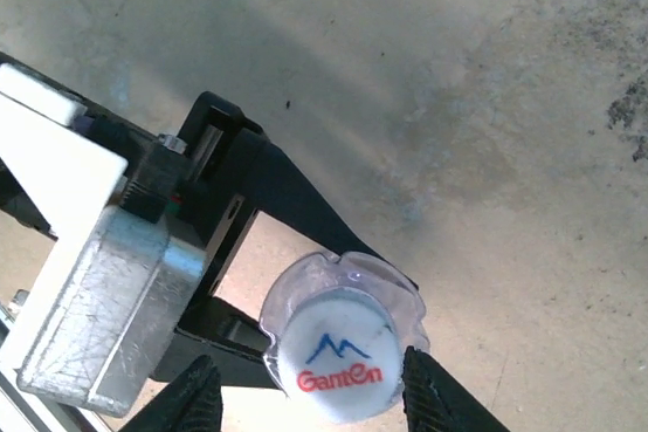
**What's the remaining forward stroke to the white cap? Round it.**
2 cm

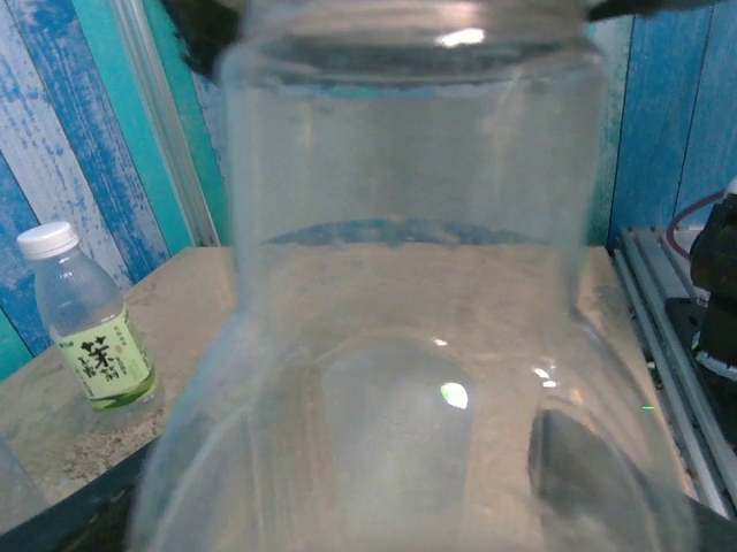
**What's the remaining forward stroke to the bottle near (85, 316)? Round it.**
25 cm

